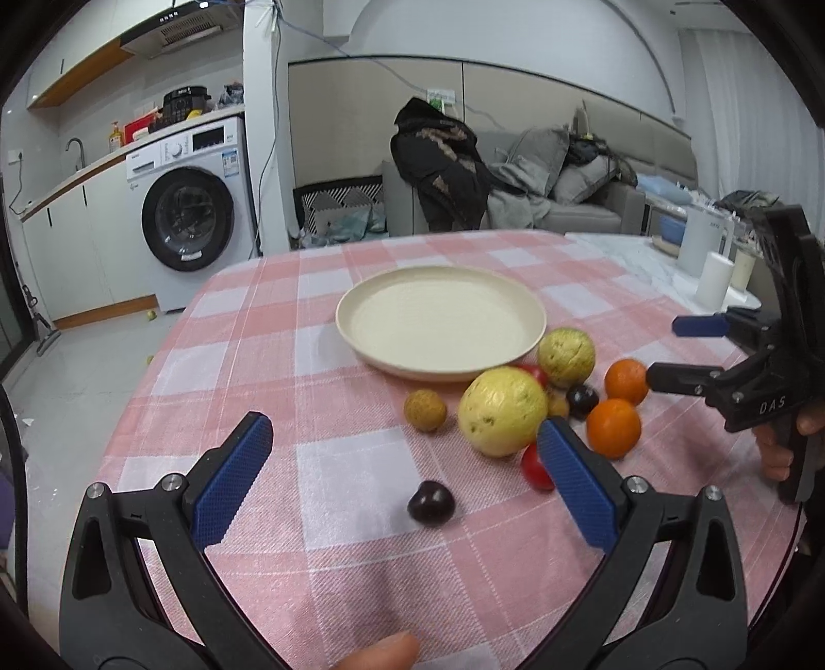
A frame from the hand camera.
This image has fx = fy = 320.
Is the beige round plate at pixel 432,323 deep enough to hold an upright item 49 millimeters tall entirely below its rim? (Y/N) N.
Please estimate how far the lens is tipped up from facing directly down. Approximately 56 degrees.
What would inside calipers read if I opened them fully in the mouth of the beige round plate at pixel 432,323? Approximately 191 millimeters.
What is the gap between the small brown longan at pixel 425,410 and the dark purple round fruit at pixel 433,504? Approximately 48 millimeters.
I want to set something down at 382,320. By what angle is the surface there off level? Approximately 4 degrees.
